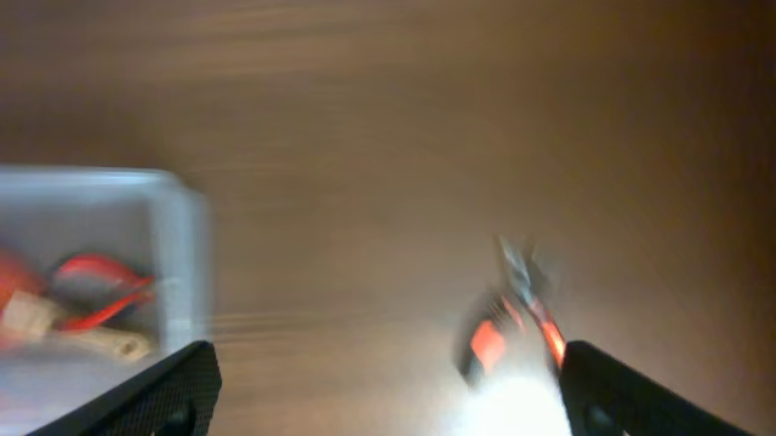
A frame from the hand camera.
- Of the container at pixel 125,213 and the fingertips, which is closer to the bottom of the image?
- the fingertips
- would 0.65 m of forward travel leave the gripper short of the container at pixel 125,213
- nope
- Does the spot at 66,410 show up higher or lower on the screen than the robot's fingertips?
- lower
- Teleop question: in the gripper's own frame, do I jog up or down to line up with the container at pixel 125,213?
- down
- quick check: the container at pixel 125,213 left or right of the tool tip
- left
